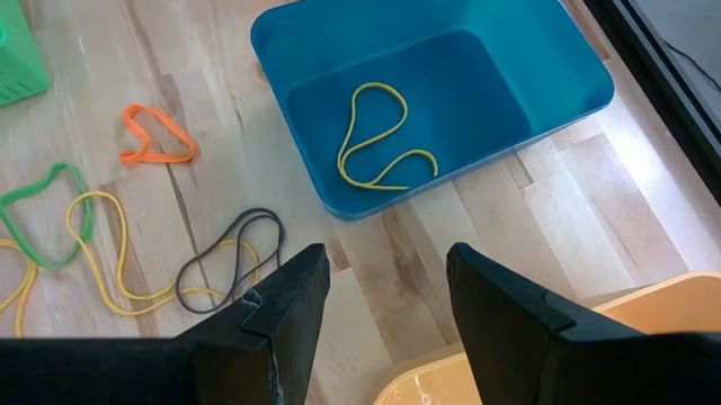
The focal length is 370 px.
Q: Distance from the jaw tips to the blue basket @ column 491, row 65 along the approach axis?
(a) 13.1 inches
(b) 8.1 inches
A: b
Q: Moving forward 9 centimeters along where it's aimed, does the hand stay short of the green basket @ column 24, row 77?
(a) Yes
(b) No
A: a
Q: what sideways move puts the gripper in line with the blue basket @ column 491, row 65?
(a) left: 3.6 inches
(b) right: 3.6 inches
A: b
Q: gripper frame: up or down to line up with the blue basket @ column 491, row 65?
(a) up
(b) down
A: a
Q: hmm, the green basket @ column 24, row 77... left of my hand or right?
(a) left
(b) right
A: a
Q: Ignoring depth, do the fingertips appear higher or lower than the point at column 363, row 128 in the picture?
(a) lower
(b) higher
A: a
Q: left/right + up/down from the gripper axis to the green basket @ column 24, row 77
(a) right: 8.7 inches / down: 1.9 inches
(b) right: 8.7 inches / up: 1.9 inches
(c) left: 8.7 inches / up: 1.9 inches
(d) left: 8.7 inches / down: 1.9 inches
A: c
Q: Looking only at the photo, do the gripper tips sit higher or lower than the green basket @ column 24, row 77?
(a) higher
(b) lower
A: b
